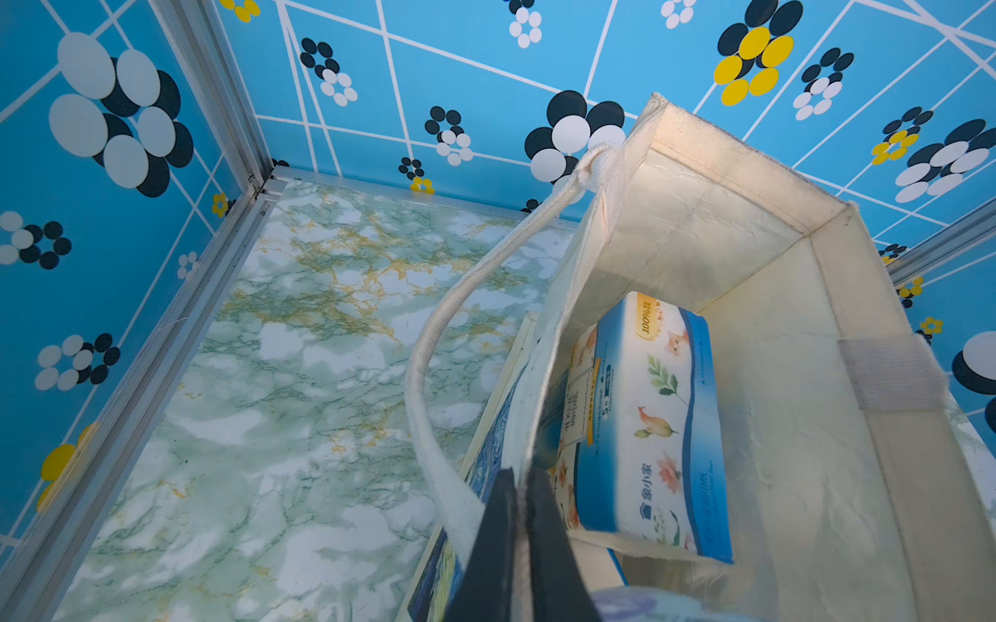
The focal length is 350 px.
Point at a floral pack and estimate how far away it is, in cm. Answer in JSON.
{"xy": [638, 471], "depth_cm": 18.4}
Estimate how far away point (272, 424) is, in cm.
33.7
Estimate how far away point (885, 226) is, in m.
0.66
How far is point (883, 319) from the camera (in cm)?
20.0
